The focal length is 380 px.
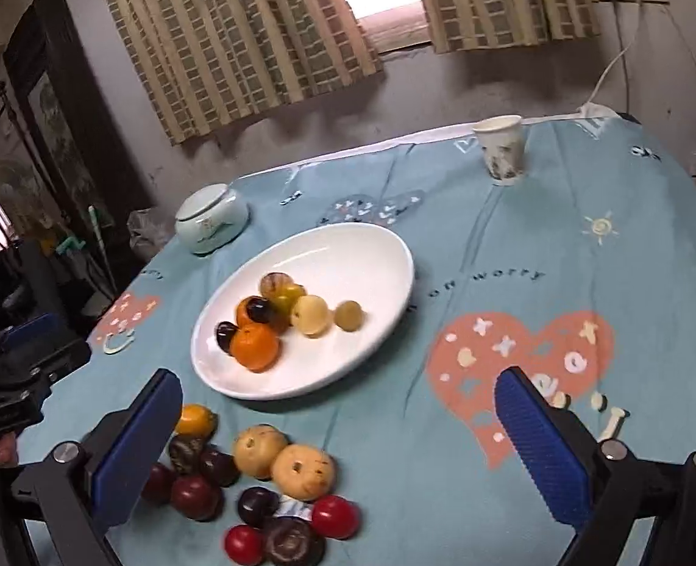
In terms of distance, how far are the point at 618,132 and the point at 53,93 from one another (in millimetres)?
2016

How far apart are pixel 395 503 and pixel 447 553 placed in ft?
0.174

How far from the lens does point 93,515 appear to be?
5.1 cm

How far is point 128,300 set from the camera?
1.927 ft

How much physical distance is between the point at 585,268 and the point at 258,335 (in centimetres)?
31.7

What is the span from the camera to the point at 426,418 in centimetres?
26.6

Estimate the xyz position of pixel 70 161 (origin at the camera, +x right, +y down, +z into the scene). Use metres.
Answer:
(-1.364, -0.577, 1.395)

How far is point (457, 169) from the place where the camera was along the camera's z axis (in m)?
0.530

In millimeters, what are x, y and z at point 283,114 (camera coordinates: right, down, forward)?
(-228, -592, 1211)

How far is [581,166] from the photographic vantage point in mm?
416

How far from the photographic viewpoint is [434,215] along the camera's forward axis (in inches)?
18.27

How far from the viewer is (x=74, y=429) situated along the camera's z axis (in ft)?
1.236

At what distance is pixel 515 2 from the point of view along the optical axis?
63.2cm

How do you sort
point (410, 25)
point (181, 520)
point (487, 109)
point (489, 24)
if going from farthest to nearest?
point (487, 109), point (410, 25), point (489, 24), point (181, 520)

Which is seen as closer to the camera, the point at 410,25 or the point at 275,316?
the point at 275,316

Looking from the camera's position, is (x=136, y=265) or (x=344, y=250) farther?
(x=136, y=265)

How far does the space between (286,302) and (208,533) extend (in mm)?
239

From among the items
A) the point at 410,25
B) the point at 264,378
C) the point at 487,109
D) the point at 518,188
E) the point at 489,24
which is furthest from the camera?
the point at 487,109

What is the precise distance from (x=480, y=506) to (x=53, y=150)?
2.137 meters

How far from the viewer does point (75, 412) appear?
0.403m

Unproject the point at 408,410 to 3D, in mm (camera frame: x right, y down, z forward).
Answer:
(47, 99, 276)

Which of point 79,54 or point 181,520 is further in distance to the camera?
point 79,54

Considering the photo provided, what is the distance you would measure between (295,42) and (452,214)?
2.742ft
